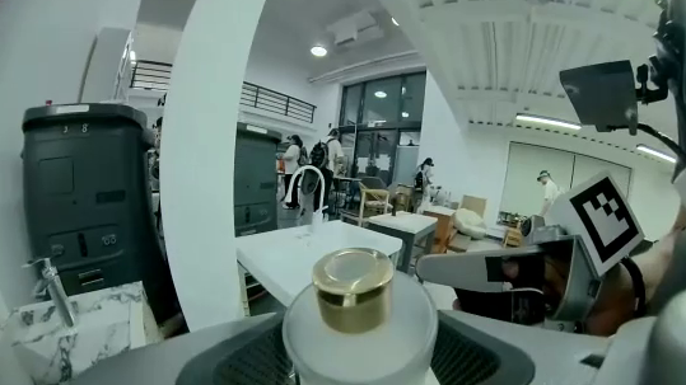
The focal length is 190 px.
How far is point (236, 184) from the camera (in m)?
0.866
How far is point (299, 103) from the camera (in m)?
6.148
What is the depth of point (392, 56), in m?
4.538
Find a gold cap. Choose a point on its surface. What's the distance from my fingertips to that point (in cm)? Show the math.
Where the fingertips would meet: pixel (376, 309), depth: about 11.0 cm
Gold cap: pixel (354, 277), depth: about 6.3 cm
Forward = object depth - fingertip depth = 6.3 - 11.0 = -4.7 cm
Right of the fingertips: about -1.1 cm
Down from the fingertips: about -3.4 cm
Distance = sqrt(forward^2 + right^2 + down^2) = sqrt((-4.7)^2 + (-1.1)^2 + (-3.4)^2) = 5.9 cm
